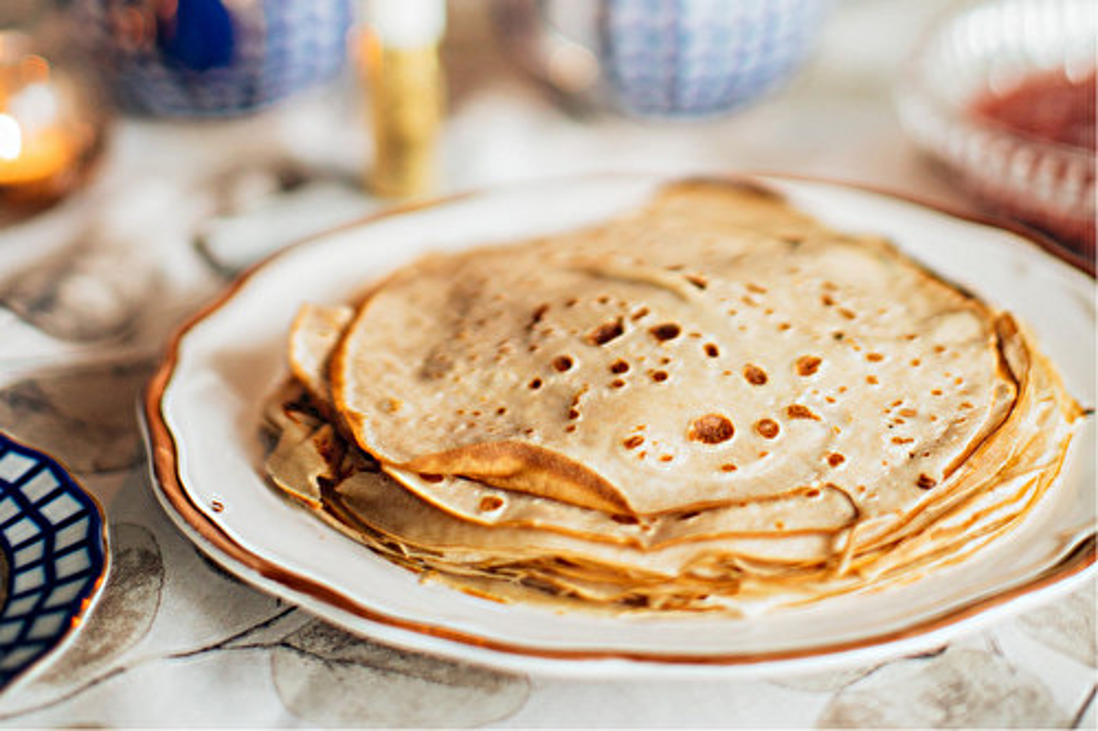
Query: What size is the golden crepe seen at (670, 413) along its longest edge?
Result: It's 8.5 inches long.
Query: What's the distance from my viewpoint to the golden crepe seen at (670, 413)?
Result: 15.4 inches or so.
